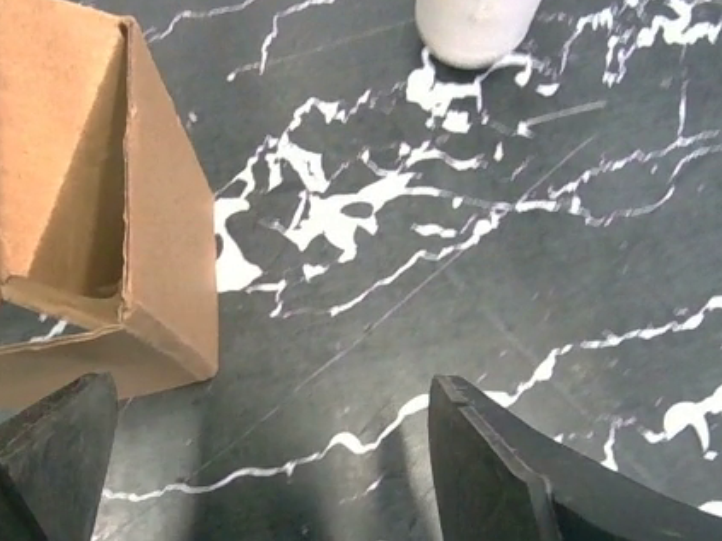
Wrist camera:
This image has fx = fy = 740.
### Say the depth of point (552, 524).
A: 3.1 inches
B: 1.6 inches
A

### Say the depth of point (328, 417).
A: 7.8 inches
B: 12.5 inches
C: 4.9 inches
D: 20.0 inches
A

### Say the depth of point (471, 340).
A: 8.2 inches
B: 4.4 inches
A

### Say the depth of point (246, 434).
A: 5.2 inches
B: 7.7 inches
B

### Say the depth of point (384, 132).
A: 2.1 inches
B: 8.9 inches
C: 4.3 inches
B

